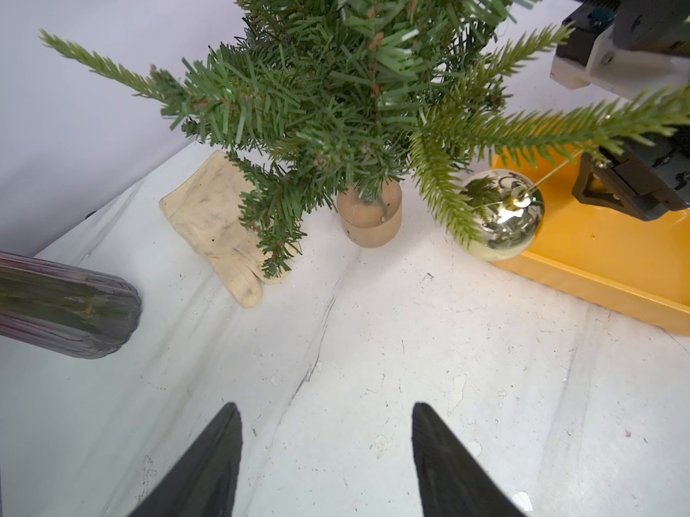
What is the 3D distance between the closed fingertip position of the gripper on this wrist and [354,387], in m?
0.234

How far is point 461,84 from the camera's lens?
15.5 cm

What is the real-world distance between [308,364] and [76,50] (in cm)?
30.0

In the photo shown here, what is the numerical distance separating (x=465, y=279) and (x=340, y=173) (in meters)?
0.258

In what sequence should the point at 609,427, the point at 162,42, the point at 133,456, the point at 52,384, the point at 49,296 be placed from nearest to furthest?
the point at 609,427 < the point at 49,296 < the point at 133,456 < the point at 52,384 < the point at 162,42

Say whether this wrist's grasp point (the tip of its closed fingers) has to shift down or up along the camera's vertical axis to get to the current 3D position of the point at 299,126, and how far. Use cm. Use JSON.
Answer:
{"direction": "up", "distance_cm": 11.5}

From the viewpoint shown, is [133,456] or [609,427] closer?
[609,427]

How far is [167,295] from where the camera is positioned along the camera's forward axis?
15.64 inches

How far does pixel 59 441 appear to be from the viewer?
34.4 centimetres

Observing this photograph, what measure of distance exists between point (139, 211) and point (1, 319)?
0.785 ft

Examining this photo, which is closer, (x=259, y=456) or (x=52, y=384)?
(x=259, y=456)

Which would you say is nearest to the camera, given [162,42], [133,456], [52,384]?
[133,456]

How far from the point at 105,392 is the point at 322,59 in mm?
442

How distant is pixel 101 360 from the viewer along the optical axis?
1.234ft

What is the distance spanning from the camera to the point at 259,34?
247 mm

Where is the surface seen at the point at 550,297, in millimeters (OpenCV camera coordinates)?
(215, 38, 319)

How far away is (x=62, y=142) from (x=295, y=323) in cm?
45.0

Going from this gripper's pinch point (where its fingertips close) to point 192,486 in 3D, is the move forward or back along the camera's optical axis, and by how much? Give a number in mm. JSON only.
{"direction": "back", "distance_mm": 33}

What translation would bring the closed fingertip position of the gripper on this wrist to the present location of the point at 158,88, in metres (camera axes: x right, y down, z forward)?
(-0.072, -0.115, 0.019)

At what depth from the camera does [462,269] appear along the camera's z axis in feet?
1.131

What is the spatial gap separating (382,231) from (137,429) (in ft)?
1.200

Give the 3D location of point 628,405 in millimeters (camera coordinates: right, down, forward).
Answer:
(252, 123, 274)

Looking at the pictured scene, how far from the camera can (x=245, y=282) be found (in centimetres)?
37.6

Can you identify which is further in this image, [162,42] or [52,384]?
[162,42]

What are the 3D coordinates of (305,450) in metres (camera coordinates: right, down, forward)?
(-0.041, 0.185, 0.300)

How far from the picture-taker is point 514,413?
0.934 ft

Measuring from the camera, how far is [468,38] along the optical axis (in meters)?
0.149
